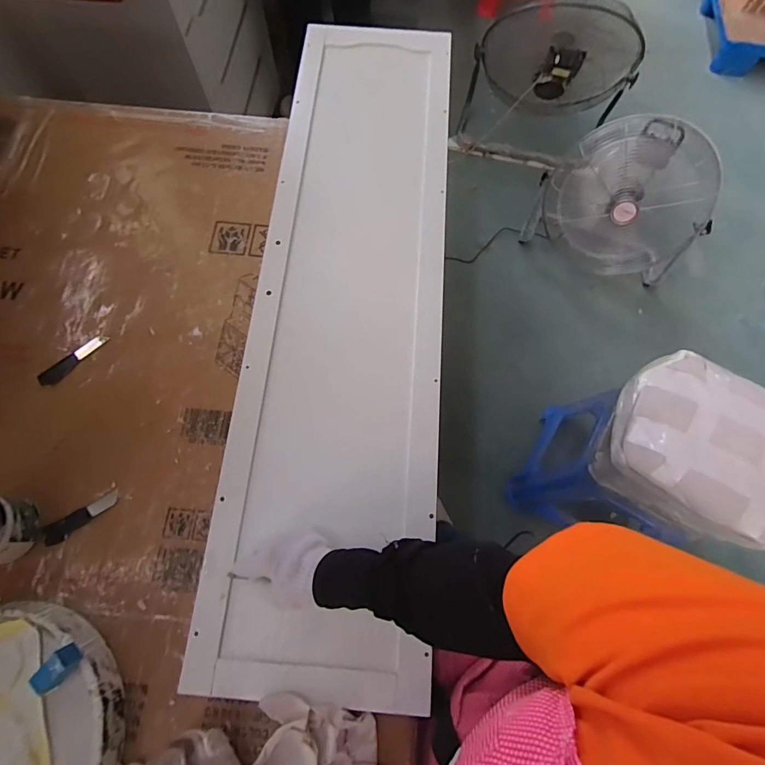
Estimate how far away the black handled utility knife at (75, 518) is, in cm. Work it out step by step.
Opposite edges: (41, 540), (118, 500)
True size across the view ≈ 11.8 cm
Apparent size = √((118 - 41)² + (540 - 500)²) = 87 px
Focal length ≈ 420 px
Depth = focal length × true size / apparent size = 420 × 11.8 / 87 = 57.0 cm
